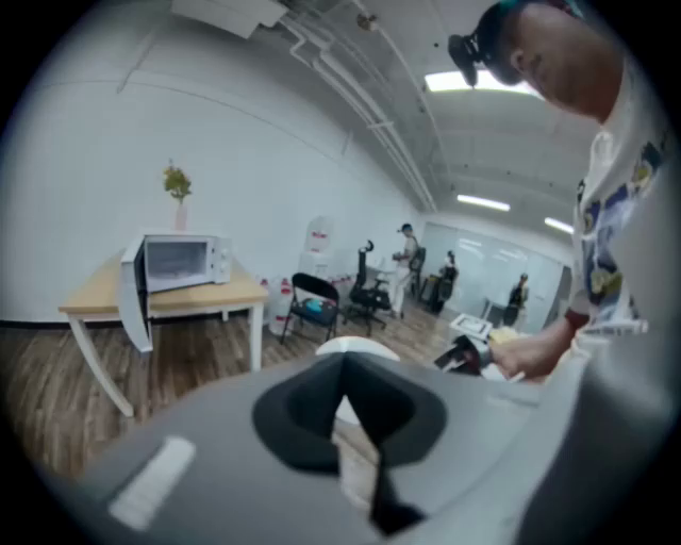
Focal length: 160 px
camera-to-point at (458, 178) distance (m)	3.19
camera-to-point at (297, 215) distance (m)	1.83
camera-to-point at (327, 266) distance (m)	2.09
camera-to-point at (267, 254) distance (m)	1.71
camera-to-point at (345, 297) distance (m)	2.51
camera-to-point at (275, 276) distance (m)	1.86
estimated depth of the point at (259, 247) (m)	1.61
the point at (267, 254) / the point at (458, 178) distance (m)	4.61
